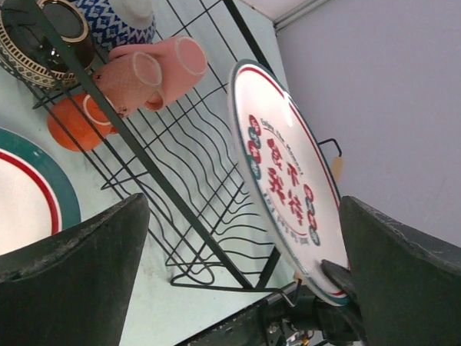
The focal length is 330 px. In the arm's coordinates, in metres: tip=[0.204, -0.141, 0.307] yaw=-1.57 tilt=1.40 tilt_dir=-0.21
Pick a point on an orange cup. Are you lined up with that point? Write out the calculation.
Orange cup: pixel (71, 119)
Going straight down, the gripper lands at: (11, 260)
Offset right in the picture ≈ 0.003 m
Offset up in the picture ≈ 0.141 m
Picture right, in the arm's axes = (cos(yaw), sin(yaw)) = (cos(-1.57), sin(-1.57)) = (0.001, -1.000)
Picture up, in the arm's axes = (-sin(yaw), cos(yaw)) = (1.000, 0.001)
Move = offset right * picture right + offset up * picture up = 0.003 * (0.001, -1.000) + 0.141 * (1.000, 0.001) = (0.141, -0.003) m
New position = tip + move = (0.204, -0.141) + (0.141, -0.003) = (0.345, -0.144) m
Distance to move = sqrt(0.141^2 + (-0.003)^2) = 0.141 m
Lined up (within 0.02 m)? 0.141 >= 0.02, so no
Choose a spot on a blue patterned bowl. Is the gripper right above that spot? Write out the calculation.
Blue patterned bowl: pixel (114, 7)
Going straight down, the gripper lands at: (11, 260)
Offset right in the picture ≈ 0.019 m
Offset up in the picture ≈ 0.316 m
Picture right, in the arm's axes = (cos(yaw), sin(yaw)) = (cos(-1.57), sin(-1.57)) = (0.001, -1.000)
Picture up, in the arm's axes = (-sin(yaw), cos(yaw)) = (1.000, 0.001)
Move = offset right * picture right + offset up * picture up = 0.019 * (0.001, -1.000) + 0.316 * (1.000, 0.001) = (0.316, -0.019) m
New position = tip + move = (0.204, -0.141) + (0.316, -0.019) = (0.520, -0.160) m
Distance to move = sqrt(0.316^2 + (-0.019)^2) = 0.317 m
Lined up (within 0.02 m)? 0.317 >= 0.02, so no
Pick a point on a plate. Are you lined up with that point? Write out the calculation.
Plate: pixel (287, 177)
Going straight down, the gripper lands at: (11, 260)
Offset right in the picture ≈ 0.117 m
Offset up in the picture ≈ 0.058 m
Picture right, in the arm's axes = (cos(yaw), sin(yaw)) = (cos(-1.57), sin(-1.57)) = (0.001, -1.000)
Picture up, in the arm's axes = (-sin(yaw), cos(yaw)) = (1.000, 0.001)
Move = offset right * picture right + offset up * picture up = 0.117 * (0.001, -1.000) + 0.058 * (1.000, 0.001) = (0.058, -0.117) m
New position = tip + move = (0.204, -0.141) + (0.058, -0.117) = (0.262, -0.258) m
Distance to move = sqrt(0.058^2 + (-0.117)^2) = 0.131 m
Lined up (within 0.02 m)? 0.131 >= 0.02, so no
